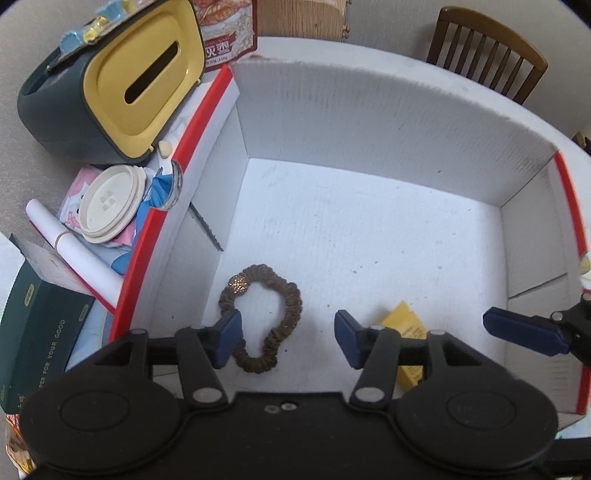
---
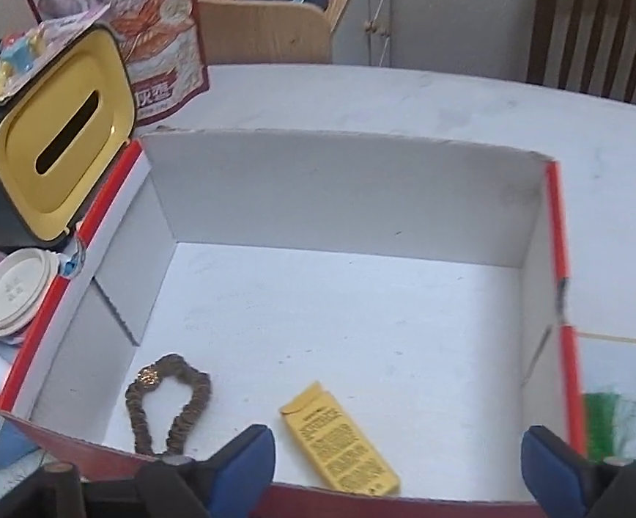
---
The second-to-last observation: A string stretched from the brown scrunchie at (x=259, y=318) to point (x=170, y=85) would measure 10.3 in.
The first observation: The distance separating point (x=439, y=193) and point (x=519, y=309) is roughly 5.4 in.
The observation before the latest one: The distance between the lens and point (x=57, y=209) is 11.1 in.
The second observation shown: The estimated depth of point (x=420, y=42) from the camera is 47.2 in.
